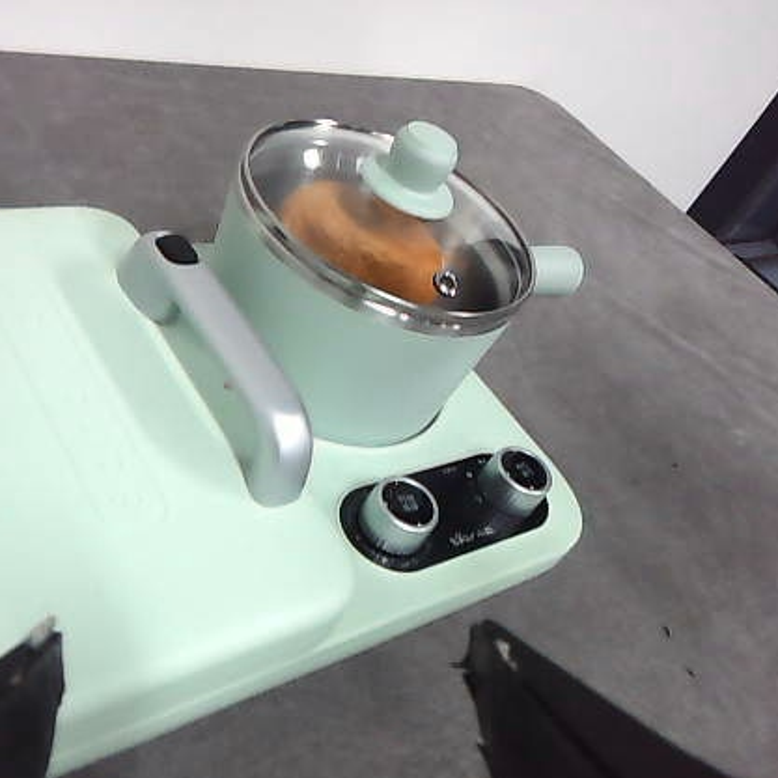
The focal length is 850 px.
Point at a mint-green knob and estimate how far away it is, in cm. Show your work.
Position in the image: (409, 178)
Edges: (405, 211), (412, 122)
Apparent size = √((412 − 405)² + (211 − 122)²) = 89 px
True size ≈ 4.1 cm
Depth = focal length × true size ÷ apparent size = 850 × 4.1 ÷ 89 = 39.2 cm
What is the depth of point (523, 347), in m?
0.66
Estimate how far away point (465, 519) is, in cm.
41.7
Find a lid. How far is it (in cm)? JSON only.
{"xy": [368, 209], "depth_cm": 41.4}
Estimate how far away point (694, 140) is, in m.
1.39
